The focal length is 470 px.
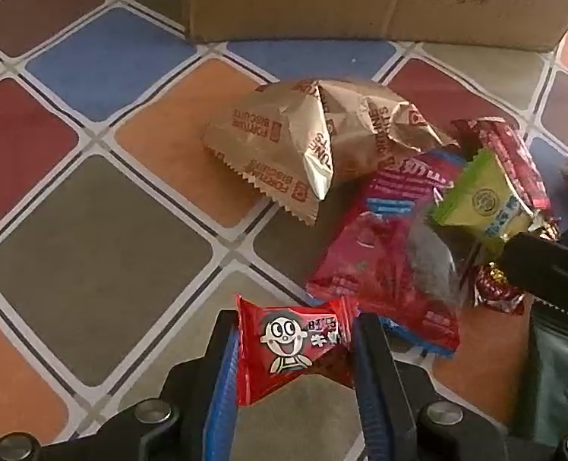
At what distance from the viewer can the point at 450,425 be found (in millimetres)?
74

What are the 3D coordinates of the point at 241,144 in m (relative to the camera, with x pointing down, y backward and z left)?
(-0.031, -0.164, 0.015)

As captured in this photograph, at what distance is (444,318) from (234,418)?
87 millimetres

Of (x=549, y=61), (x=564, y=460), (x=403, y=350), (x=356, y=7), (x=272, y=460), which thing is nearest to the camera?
(x=564, y=460)

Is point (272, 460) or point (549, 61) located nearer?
point (272, 460)

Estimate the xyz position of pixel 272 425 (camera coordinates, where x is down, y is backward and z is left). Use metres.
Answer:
(0.061, -0.137, 0.004)

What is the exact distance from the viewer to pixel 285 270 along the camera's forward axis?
16.3 cm

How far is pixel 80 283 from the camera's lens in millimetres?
152

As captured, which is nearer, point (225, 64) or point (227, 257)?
point (227, 257)

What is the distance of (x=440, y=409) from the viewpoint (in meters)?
0.079

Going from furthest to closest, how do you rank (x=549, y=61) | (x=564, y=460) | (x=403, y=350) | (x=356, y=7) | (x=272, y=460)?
(x=549, y=61) > (x=356, y=7) > (x=403, y=350) > (x=272, y=460) > (x=564, y=460)

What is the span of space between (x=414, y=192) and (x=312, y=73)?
0.280 feet

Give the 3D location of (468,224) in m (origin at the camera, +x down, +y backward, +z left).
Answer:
(-0.002, -0.149, -0.062)

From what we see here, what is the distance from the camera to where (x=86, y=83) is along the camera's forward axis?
19.6 cm

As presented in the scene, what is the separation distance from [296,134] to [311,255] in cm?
4.5

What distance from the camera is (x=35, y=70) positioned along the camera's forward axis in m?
0.198

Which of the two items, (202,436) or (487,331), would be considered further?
(487,331)

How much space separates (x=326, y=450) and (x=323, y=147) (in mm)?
97

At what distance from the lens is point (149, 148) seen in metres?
0.182

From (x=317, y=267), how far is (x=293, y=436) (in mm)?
56

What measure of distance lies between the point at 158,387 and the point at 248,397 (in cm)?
4.4

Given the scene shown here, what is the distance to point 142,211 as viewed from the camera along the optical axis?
16.8cm

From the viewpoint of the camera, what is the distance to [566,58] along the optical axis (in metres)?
0.254
